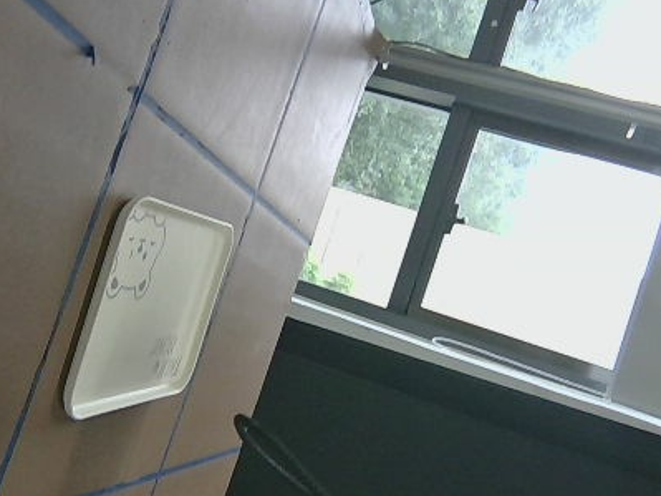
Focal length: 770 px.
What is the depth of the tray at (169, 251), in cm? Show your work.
Actual size ≈ 22.7 cm
Edges: (119, 408), (182, 209)
Apparent size = √((182 - 119)² + (408 - 209)²) = 209 px
Distance = focal length · actual size / apparent size = 770 · 22.7 / 209 = 83.6 cm
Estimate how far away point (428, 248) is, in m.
2.73
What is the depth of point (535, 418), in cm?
208.8
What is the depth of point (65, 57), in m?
0.57
